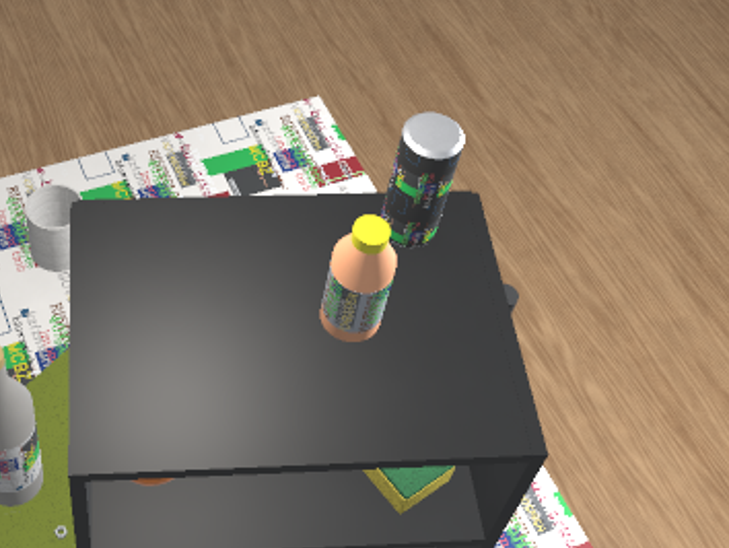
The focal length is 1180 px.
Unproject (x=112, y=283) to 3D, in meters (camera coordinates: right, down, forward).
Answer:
(-0.224, 0.009, 1.036)

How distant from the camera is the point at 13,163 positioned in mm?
2848

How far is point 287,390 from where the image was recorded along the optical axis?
1002 mm

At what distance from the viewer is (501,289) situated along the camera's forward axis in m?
1.097

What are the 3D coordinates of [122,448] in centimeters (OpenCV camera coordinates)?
(-19.5, 14.1, 94.7)

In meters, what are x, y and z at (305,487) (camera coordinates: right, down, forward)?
(-0.057, 0.203, 1.142)

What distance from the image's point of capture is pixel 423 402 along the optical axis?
3.332 ft

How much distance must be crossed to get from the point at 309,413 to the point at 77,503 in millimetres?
207

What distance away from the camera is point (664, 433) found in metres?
2.687

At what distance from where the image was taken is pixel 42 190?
1.624 m

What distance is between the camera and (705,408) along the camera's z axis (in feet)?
8.993

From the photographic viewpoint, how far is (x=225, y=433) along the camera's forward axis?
0.969 metres

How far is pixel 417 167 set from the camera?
1017 mm
